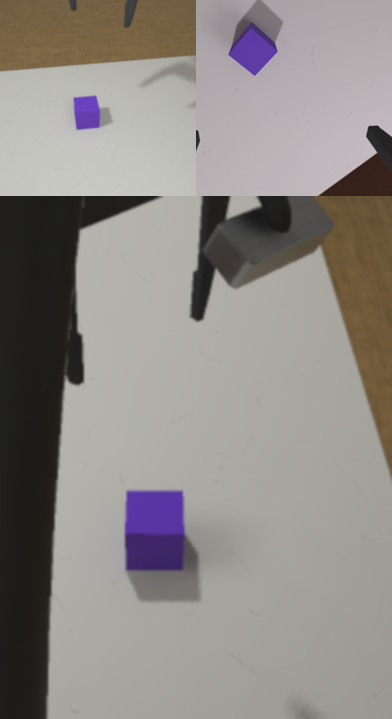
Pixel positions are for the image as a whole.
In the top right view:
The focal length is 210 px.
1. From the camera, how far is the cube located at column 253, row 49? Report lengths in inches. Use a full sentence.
The cube located at column 253, row 49 appears at a camera distance of 11.3 inches.
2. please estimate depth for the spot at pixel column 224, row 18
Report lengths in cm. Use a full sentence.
Seen from the camera, the spot at pixel column 224, row 18 lies at a depth of 30.5 centimetres.
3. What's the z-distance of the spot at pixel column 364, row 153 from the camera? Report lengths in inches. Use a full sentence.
From the lens, the spot at pixel column 364, row 153 is about 19.0 inches away.
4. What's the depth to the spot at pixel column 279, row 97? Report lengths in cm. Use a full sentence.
From the viewpoint of this photo, the spot at pixel column 279, row 97 is 38.6 centimetres away.
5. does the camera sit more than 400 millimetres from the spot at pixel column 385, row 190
Yep
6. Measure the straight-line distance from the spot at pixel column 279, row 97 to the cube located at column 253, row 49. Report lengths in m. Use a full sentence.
The direct distance between the spot at pixel column 279, row 97 and the cube located at column 253, row 49 works out to 0.122 metres.
